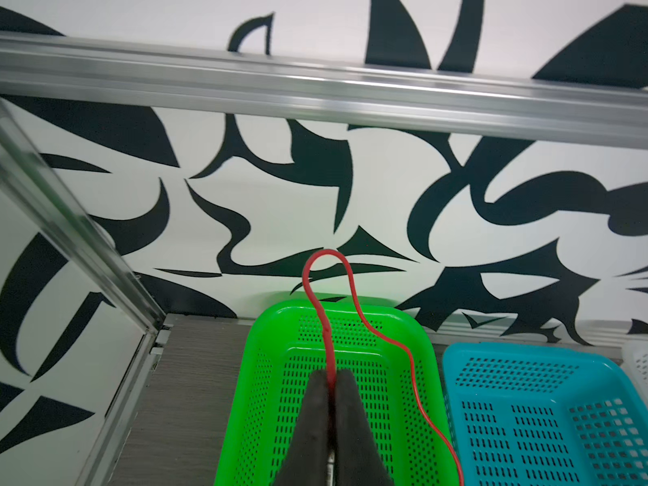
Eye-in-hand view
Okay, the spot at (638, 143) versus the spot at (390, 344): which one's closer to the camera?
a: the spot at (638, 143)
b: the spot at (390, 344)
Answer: a
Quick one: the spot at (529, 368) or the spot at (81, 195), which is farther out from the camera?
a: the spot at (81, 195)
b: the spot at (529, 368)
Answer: b
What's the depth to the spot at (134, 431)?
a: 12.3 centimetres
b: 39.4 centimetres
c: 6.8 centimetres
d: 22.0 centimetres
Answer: b
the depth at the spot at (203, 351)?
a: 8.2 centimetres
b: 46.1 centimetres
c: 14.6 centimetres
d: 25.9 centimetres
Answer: b
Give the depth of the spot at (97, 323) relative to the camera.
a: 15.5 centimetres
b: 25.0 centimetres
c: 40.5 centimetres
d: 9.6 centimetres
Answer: c
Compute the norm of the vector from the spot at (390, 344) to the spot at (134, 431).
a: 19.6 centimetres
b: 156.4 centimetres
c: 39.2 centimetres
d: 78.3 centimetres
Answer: c
